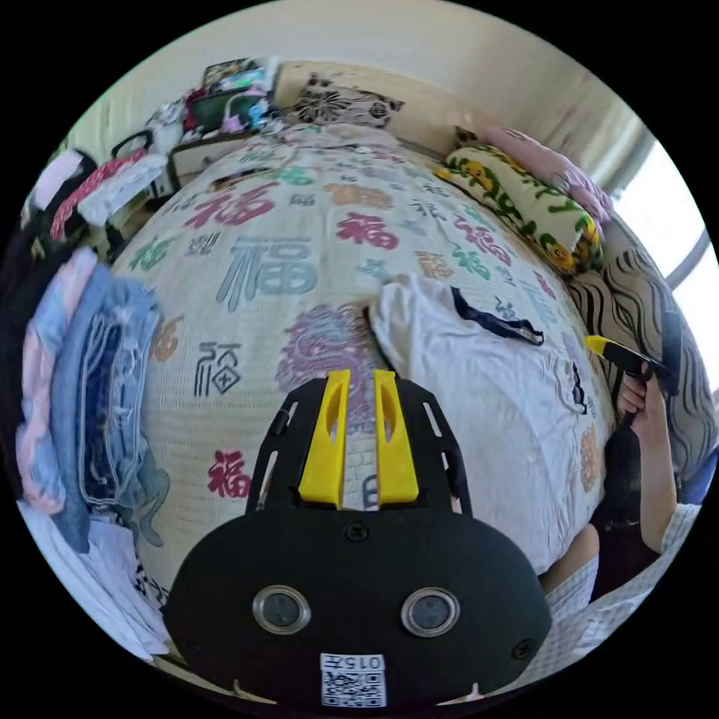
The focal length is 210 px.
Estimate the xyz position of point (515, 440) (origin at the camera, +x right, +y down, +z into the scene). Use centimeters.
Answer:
(21.3, 10.1, 23.5)

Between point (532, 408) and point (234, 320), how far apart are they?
0.434m

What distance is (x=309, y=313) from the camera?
0.233 m

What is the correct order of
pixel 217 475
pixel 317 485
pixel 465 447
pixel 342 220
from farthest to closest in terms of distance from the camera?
pixel 342 220 → pixel 465 447 → pixel 217 475 → pixel 317 485

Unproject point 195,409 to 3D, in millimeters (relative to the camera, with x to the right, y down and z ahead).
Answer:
(-159, 41, 161)

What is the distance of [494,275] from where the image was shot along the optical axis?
0.377 meters

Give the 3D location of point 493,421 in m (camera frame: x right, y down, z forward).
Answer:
(0.170, 0.071, 0.236)

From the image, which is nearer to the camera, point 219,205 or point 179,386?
point 179,386

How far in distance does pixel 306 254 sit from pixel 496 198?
942mm

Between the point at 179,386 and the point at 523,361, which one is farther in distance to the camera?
the point at 523,361

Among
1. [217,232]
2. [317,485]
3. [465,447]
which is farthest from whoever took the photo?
[217,232]

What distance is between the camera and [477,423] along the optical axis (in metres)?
0.229

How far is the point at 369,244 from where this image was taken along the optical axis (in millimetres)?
309

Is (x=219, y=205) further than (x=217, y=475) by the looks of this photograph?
Yes

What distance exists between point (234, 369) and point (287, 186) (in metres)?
0.448

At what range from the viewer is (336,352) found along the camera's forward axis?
0.726 ft

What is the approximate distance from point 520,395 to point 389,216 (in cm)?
41.3

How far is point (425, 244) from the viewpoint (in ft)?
1.159

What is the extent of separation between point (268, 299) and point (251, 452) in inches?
6.69

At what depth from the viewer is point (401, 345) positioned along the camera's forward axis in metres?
0.244

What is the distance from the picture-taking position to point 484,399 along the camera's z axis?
245mm

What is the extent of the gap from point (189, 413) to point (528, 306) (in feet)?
2.017

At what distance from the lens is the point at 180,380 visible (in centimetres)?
16.6
